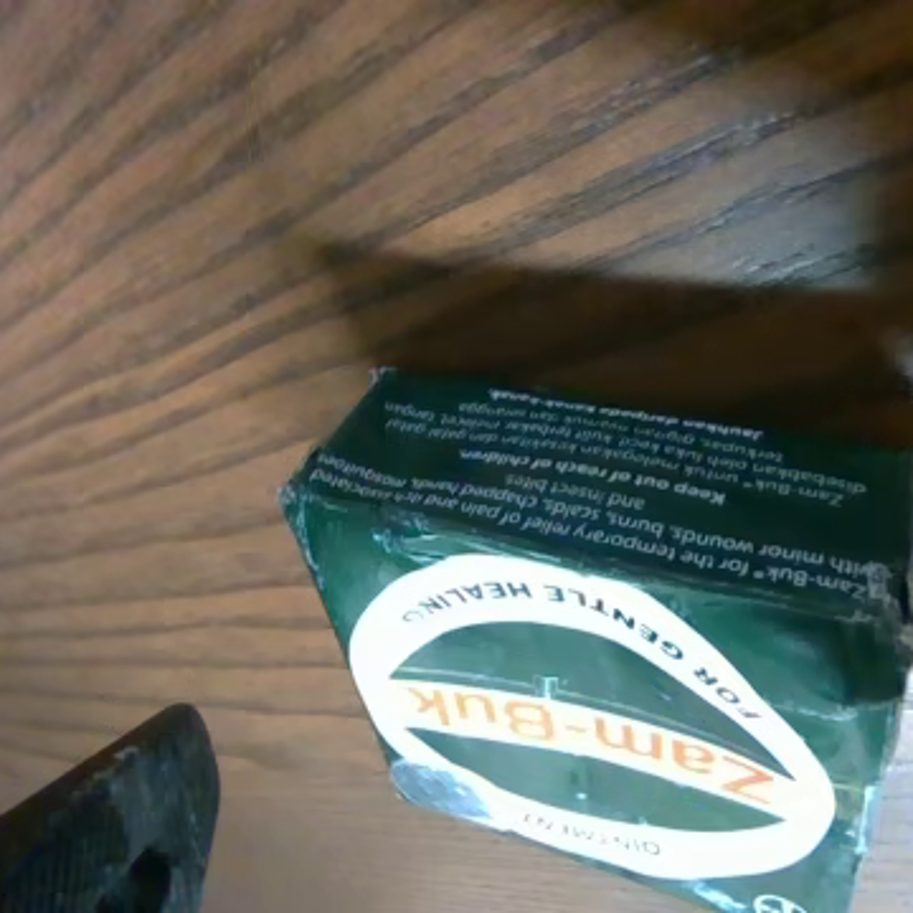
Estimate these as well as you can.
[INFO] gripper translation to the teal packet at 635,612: Right: 7 millimetres, up: 28 millimetres and back: 11 millimetres
